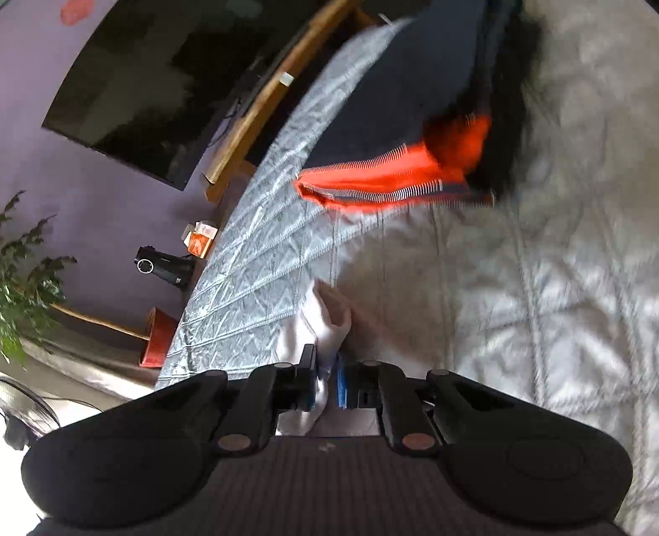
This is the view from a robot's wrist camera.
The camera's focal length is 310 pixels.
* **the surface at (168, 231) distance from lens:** 1.300 metres.
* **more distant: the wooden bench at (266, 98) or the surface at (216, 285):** The wooden bench at (266, 98).
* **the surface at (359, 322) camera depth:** 0.221 metres.
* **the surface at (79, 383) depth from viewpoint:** 0.984 metres.
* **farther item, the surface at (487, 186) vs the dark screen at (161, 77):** The dark screen at (161, 77).
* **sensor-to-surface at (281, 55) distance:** 0.940 metres.
